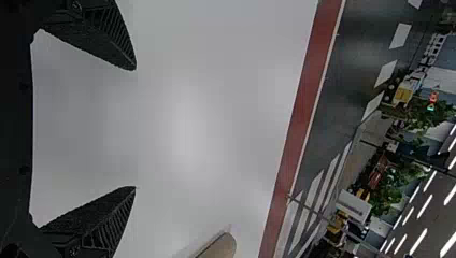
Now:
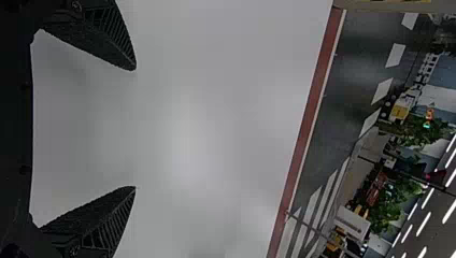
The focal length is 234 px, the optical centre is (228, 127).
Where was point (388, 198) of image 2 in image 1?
[390, 181]
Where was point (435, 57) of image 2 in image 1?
[441, 38]
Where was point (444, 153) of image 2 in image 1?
[448, 136]
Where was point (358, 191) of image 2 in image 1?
[360, 176]
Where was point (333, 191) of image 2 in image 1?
[335, 176]
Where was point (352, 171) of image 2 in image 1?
[354, 155]
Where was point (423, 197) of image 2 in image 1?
[425, 180]
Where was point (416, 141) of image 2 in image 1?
[420, 124]
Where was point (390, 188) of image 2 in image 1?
[393, 172]
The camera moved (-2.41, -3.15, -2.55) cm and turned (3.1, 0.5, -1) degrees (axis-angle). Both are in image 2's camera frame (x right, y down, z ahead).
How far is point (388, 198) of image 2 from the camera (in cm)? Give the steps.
Same point in image 1: (390, 181)
Lens distortion: small
Without the rotation = (390, 181) rotated by (-3.1, -0.5, 1) degrees = (388, 197)
Disparity in y = 197 - 198 = -1 px, too small to triangulate
Depth by eye ≈ 953.2 cm
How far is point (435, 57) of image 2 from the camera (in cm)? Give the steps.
Same point in image 1: (441, 38)
Lens distortion: small
Without the rotation = (441, 38) rotated by (-3.1, -0.5, 1) degrees = (435, 56)
Disparity in y = 56 - 57 = -1 px, too small to triangulate
Depth by eye ≈ 1093.8 cm
